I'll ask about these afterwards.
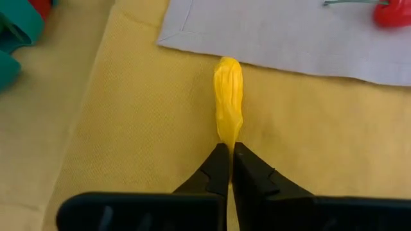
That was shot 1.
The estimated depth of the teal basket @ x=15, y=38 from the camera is 11.7 cm.
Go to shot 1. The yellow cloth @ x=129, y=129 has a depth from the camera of 11.0 cm.
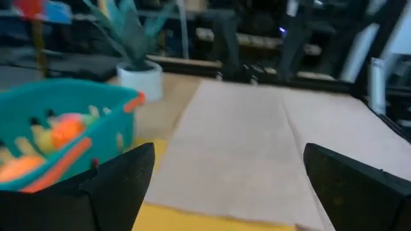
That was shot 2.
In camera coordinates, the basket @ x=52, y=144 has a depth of 28.8 cm.
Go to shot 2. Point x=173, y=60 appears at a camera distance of 78.4 cm.
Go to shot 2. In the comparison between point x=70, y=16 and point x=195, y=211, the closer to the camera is point x=195, y=211.
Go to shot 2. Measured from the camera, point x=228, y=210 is 26.0 cm away.
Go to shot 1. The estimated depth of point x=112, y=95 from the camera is 11.4 cm.
